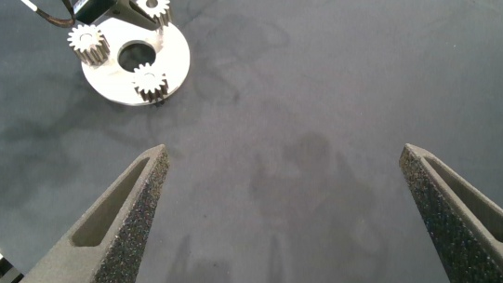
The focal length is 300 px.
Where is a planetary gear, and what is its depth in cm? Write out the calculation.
Location: (89, 46)
Opposite edges: (75, 54), (103, 35)
Size in the image = √((103 − 75)² + (54 − 35)²) = 34 px
Actual size ≈ 4.1 cm
Depth = focal length × actual size / size in the image = 300 × 4.1 / 34 = 36.2 cm
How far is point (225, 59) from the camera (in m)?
0.42
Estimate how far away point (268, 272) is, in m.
0.36
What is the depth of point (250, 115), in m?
0.41
